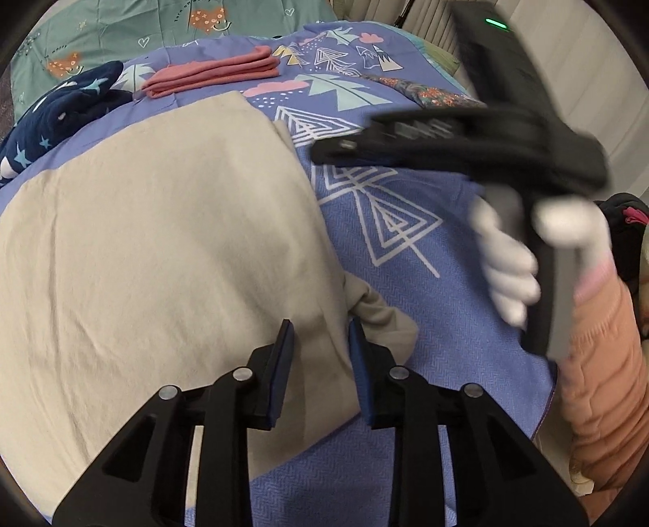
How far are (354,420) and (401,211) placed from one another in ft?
0.511

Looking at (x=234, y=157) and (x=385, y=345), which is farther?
(x=234, y=157)

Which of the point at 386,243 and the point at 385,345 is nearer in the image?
the point at 385,345

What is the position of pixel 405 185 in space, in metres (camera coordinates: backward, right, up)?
(-0.206, 0.076, 0.070)

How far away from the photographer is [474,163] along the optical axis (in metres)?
0.088

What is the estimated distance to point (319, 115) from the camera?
22.7 centimetres

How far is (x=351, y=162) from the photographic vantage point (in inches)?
5.80

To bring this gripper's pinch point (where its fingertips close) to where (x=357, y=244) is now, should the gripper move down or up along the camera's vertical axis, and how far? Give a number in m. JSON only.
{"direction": "up", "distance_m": 0.048}

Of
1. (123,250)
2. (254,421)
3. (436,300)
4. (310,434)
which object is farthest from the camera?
(436,300)

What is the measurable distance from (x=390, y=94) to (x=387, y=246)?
255 mm

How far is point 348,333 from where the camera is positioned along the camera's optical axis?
122 millimetres

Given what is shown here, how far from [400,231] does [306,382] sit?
12.8cm

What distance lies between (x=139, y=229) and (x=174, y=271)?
0.143 ft

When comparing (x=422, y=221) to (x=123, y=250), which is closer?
(x=123, y=250)

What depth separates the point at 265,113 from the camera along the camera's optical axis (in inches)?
8.51

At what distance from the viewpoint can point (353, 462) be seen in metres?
0.098

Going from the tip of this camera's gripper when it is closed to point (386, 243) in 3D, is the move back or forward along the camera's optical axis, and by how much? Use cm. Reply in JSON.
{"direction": "forward", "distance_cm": 4.4}

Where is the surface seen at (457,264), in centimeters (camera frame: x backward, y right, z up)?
(-18.1, 11.0, 0.0)

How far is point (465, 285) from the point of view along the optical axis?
0.172 meters

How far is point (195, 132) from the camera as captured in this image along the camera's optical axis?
172mm

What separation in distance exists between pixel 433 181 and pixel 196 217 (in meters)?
0.210

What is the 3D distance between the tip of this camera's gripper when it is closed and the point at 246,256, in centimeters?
5.8

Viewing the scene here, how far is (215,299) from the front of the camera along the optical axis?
122 millimetres

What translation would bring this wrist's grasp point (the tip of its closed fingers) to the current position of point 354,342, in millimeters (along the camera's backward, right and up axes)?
(24, 15, 0)

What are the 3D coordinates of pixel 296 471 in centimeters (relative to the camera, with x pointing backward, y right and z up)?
(-9.2, -1.2, -10.3)

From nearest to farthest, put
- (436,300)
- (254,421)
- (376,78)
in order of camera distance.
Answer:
1. (254,421)
2. (436,300)
3. (376,78)

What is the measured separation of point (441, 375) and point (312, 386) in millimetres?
84
